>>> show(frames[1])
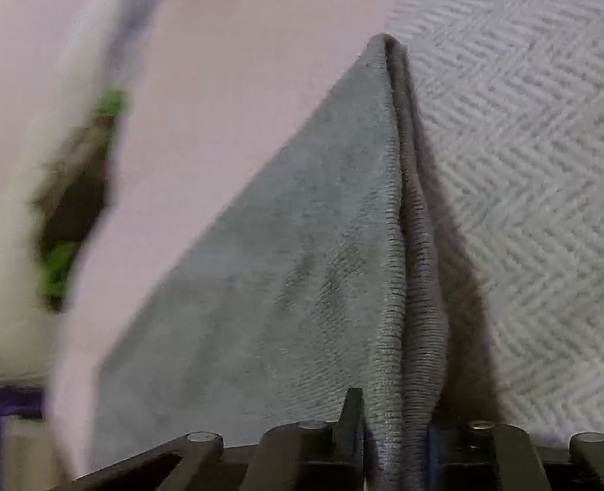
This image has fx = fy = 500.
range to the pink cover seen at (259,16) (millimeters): 416
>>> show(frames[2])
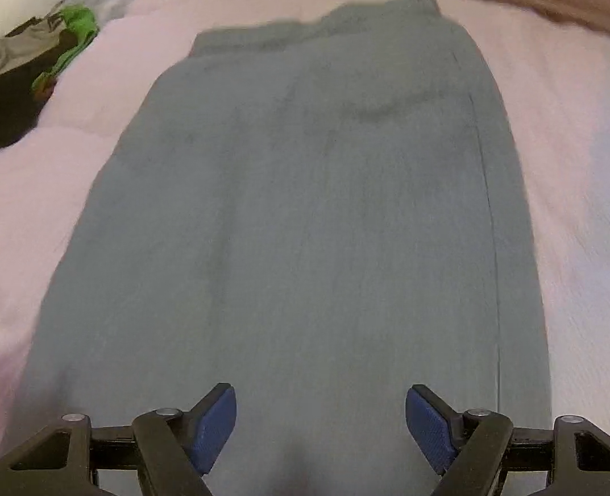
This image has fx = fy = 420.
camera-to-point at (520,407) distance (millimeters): 230
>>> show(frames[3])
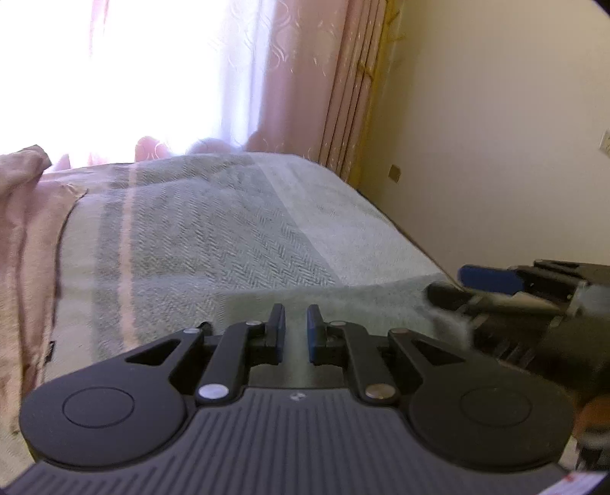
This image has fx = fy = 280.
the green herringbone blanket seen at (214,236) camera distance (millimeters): 468
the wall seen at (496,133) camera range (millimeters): 920
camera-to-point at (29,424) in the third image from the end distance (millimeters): 1133
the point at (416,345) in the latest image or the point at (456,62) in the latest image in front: point at (416,345) in the latest image
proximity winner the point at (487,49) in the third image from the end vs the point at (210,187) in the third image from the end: point at (487,49) in the third image from the end
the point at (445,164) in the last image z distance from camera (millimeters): 1204
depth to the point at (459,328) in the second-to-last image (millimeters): 267
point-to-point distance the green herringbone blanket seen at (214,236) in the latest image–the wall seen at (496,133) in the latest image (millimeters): 1168
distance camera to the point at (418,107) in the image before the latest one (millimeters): 372
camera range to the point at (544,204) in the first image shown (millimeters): 142
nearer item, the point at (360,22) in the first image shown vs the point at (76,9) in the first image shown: point at (360,22) in the first image shown
